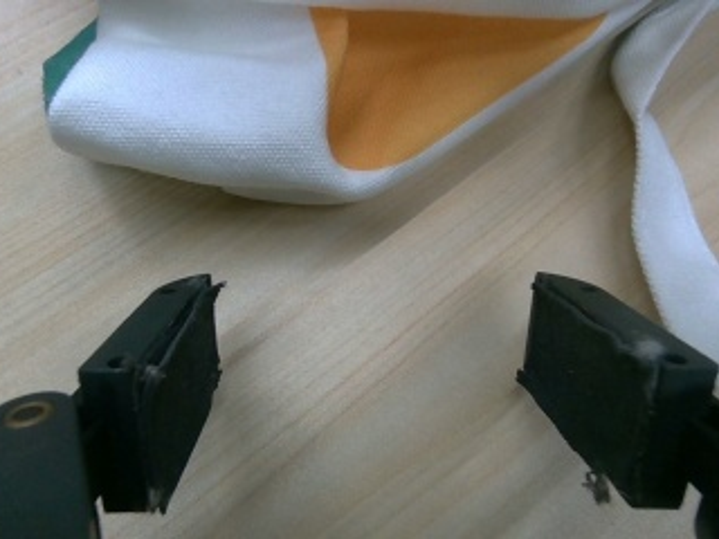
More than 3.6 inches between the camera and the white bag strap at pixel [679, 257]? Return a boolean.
True
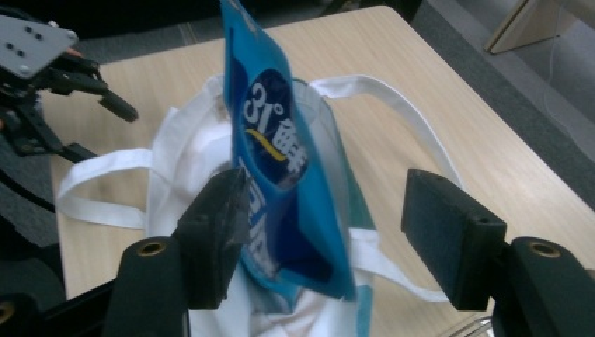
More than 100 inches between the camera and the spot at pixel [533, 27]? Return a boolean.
False
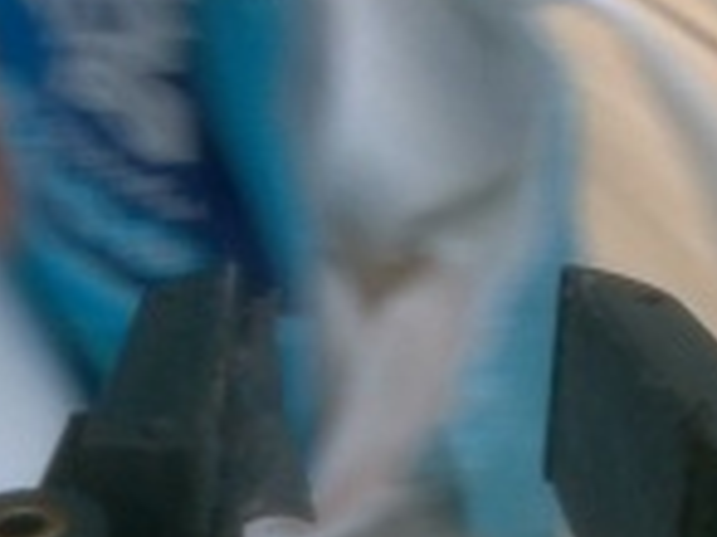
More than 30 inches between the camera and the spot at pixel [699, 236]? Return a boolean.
False
